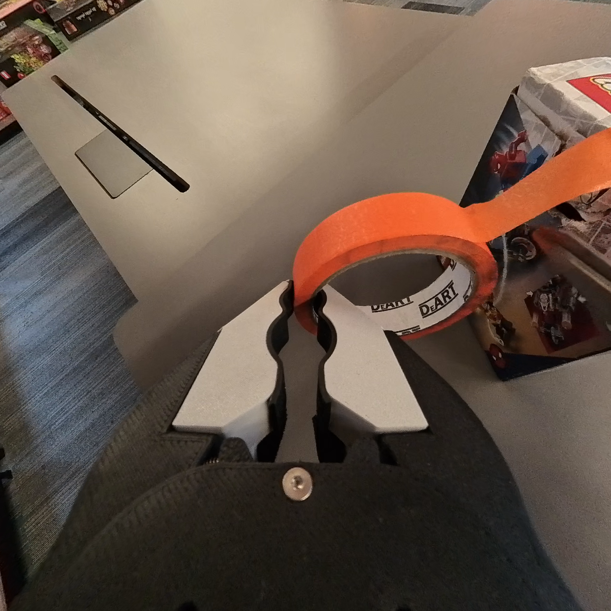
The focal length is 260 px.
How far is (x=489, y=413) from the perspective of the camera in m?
0.191

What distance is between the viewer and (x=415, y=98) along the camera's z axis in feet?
1.157

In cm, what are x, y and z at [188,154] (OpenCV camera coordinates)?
(-22.1, -28.6, 48.5)

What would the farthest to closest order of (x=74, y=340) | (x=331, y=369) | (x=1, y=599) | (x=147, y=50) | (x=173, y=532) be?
(x=74, y=340) → (x=1, y=599) → (x=147, y=50) → (x=331, y=369) → (x=173, y=532)

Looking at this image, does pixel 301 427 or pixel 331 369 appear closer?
pixel 331 369

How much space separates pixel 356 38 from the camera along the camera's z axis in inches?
20.60

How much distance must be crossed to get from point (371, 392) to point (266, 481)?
0.036m

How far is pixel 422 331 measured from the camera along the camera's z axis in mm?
158

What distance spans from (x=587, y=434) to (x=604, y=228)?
15.9cm

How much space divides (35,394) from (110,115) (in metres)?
1.327

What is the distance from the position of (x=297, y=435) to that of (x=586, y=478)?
19.5 centimetres

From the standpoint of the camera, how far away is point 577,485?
166 millimetres

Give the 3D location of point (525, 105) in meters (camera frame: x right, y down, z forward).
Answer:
(0.104, -0.094, 0.121)

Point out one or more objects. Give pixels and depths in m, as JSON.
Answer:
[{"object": "orange tape roll", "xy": [390, 228], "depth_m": 0.098}, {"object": "toy building-set box", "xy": [542, 297], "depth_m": 0.137}, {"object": "flat grey square", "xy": [112, 165], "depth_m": 0.528}, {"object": "grey table", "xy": [231, 99], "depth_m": 0.532}, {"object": "thin black stick", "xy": [119, 132], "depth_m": 0.578}]

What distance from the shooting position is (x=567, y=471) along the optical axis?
16.9cm

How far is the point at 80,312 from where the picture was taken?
53.74 inches

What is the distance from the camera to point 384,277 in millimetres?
255

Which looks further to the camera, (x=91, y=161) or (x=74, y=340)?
(x=74, y=340)
